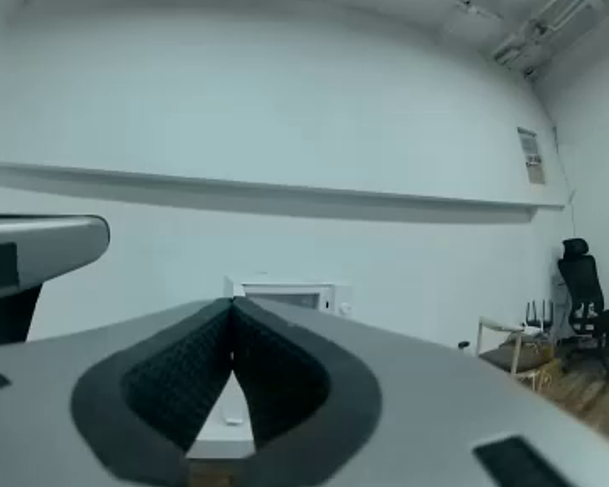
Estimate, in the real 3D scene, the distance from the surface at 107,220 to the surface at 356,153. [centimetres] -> about 144.6 cm
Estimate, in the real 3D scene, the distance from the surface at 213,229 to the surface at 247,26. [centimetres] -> about 131.0 cm
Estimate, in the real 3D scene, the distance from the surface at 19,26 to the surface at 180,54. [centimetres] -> about 147.1 cm
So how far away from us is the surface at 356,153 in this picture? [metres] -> about 1.401 m
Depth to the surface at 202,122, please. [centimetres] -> about 114.1 cm
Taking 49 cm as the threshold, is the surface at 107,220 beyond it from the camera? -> yes
